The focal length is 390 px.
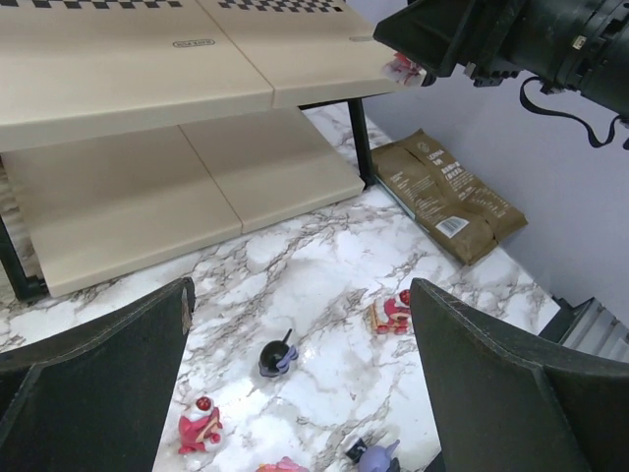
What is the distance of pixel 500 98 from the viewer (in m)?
0.659

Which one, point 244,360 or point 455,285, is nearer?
point 244,360

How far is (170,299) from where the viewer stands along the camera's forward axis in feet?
0.421

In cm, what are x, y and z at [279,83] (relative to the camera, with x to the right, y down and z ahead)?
(-3.7, -15.3, 37.3)

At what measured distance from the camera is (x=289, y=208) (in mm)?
561

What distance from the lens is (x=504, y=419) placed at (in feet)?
0.246

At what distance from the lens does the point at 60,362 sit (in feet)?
0.245

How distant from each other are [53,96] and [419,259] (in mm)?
509

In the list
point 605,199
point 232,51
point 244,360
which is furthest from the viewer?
point 605,199

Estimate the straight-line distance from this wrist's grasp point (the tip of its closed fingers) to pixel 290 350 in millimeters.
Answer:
281

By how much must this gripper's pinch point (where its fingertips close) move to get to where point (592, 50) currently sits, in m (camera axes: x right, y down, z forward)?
(0.176, -0.136, 0.085)

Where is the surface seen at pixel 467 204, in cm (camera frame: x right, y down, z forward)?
(27.0, -6.6, 68.9)

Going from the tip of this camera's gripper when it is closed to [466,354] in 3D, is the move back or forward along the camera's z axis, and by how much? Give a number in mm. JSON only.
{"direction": "back", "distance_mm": 56}

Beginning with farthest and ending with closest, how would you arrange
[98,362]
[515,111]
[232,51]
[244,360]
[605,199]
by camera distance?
[515,111] > [605,199] > [244,360] > [232,51] > [98,362]

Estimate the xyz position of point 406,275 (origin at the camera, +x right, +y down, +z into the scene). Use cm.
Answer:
(13.6, 5.3, 58.7)

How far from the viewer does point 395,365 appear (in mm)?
492

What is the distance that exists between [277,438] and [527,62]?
1.329ft

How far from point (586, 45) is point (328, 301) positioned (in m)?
0.380

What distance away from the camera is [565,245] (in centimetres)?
67.1

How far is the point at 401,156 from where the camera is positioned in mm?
705

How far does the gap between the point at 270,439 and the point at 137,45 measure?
0.404 meters

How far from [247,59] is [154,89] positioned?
4.40 inches

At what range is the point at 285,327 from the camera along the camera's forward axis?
47.8 cm

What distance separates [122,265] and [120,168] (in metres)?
0.151

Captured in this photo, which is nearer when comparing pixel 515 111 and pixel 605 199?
pixel 605 199

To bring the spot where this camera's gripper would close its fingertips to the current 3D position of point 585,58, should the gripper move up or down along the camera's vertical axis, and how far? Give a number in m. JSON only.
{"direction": "up", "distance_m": 0.133}

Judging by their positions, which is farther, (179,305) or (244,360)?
(244,360)
